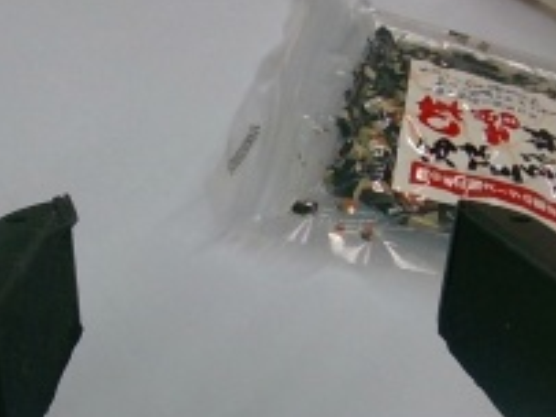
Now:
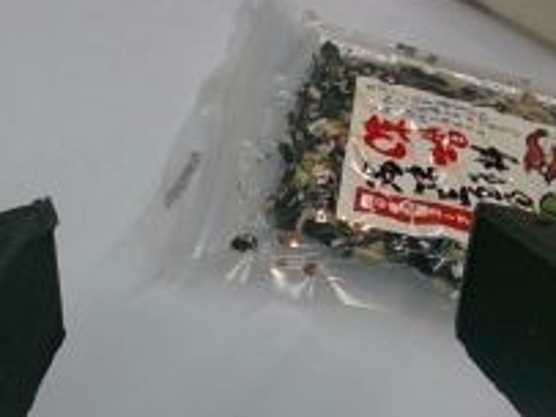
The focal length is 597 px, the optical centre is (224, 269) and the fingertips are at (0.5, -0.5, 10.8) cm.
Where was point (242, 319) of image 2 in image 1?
[299, 280]
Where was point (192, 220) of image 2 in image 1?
[253, 186]
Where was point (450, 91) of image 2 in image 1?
[502, 77]
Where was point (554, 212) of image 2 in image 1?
out of view
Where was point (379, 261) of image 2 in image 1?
[434, 230]
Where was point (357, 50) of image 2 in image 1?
[410, 36]
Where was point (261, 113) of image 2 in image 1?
[319, 90]
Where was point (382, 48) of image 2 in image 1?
[434, 34]
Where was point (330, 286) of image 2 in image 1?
[386, 251]
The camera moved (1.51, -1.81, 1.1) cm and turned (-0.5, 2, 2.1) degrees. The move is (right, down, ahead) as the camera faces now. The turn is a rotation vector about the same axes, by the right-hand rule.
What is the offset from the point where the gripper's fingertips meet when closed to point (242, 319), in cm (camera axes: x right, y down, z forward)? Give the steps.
In image 1: (299, 280)
Lens distortion: small
With the camera's turn undone = (299, 280) rotated by (0.5, -2, -2.1) degrees = (278, 272)
Disparity in y = 272 - 319 = -47 px
Pixels from centre = 272 - 269 = 3 px
Depth = (focal length * move down - pixels from centre * move ahead) / disparity = (597 * (-1.81) - 3 * 1.1) / (-47) = (-1080.57 - 3.3) / (-47) = -1083.87 / (-47) = 23.1 cm
Right of the camera = (x - centre x) * depth / focal length = (242 - 224) * 23.1 / 597 = 0.7 cm
Down from the camera = (y - centre y) * depth / focal length = (319 - 269) * 23.1 / 597 = 1.9 cm
Offset = (right, down, depth) - fingertips = (0.7, 1.9, 23.1) - (0.5, -0.5, 10.8) = (0.2, 2.4, 12.3) cm
Between the fingers? no
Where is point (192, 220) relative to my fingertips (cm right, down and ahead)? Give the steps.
In image 1: (253, 186)
Lens distortion: small
With the camera's turn undone = (253, 186) rotated by (0.5, -2, -2.1) degrees = (229, 180)
Disparity in y = 180 - 220 = -40 px
Pixels from centre = 180 - 269 = -89 px
Depth = (focal length * move down - pixels from centre * move ahead) / disparity = (597 * (-1.81) - (-89) * 1.1) / (-40) = (-1080.57 - (-97.9)) / (-40) = -982.67 / (-40) = 24.6 cm
Right of the camera = (x - centre x) * depth / focal length = (192 - 224) * 24.6 / 597 = -1.3 cm
Down from the camera = (y - centre y) * depth / focal length = (220 - 269) * 24.6 / 597 = -2.0 cm
Offset = (right, down, depth) - fingertips = (-1.3, -2.0, 24.6) - (0.5, -0.5, 10.8) = (-1.8, -1.5, 13.8) cm
Between the fingers? no
